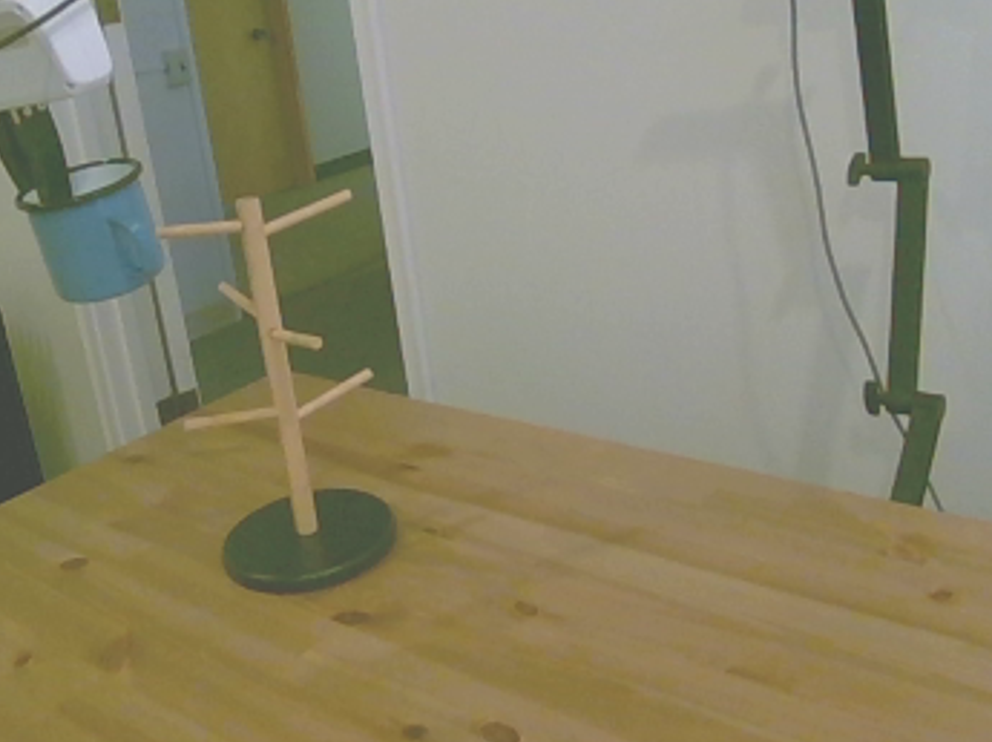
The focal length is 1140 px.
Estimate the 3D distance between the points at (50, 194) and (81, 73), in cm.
11.9
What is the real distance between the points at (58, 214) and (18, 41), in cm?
13.6
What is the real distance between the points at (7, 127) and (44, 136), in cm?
2.8
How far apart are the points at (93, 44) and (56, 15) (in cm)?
3.0
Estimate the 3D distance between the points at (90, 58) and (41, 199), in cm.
13.0
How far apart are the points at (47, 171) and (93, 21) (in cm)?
12.5
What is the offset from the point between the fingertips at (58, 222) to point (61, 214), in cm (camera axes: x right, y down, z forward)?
0.5, -0.6, -0.9
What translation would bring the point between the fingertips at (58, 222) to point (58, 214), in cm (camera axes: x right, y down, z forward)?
0.4, -0.6, -1.1
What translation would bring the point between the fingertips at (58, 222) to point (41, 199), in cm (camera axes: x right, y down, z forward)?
-0.6, -1.6, -1.8
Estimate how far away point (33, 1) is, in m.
0.72
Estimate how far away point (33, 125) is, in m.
0.80
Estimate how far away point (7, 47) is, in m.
0.76
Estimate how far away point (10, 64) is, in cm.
76.8
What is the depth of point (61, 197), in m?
0.83
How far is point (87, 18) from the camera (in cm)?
75.1
